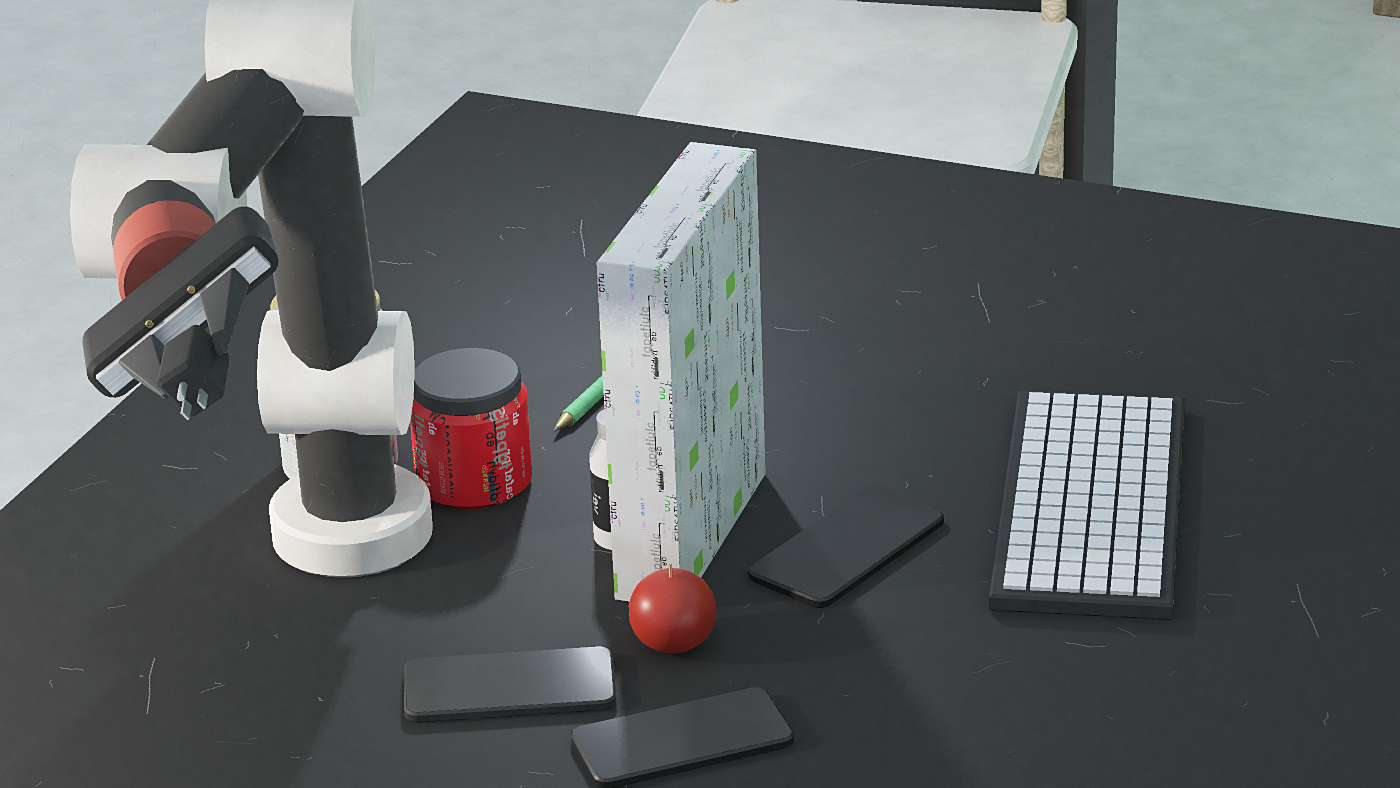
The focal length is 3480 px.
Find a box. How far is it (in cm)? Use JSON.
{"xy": [683, 365], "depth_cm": 243.3}
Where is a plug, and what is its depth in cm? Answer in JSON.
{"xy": [193, 371], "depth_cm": 206.8}
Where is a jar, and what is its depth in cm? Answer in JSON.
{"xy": [471, 428], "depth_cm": 259.5}
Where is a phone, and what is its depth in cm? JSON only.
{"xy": [845, 547], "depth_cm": 255.5}
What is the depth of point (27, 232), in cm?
460.4
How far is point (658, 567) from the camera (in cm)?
249.2
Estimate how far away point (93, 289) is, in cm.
445.4
